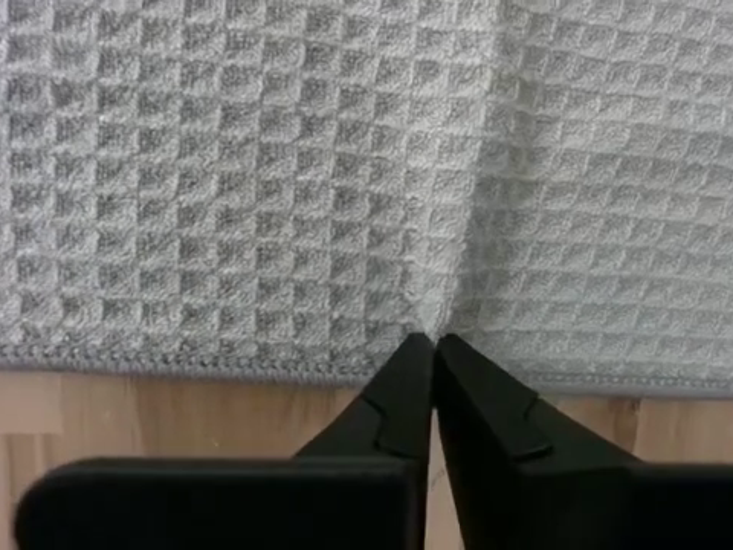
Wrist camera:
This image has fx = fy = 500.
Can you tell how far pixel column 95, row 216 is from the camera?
0.103 meters
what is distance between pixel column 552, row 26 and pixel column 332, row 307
0.080 meters
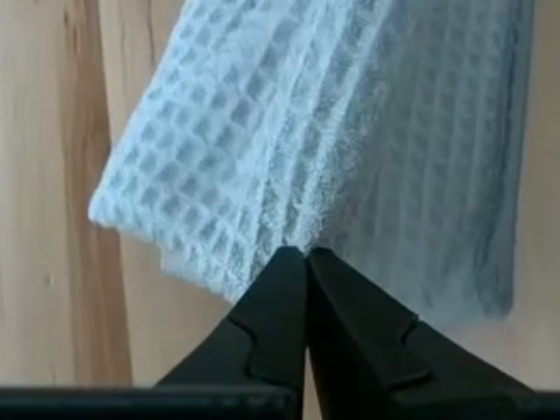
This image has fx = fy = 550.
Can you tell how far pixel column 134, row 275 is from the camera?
0.167 meters
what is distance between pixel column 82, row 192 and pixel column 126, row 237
0.020 meters
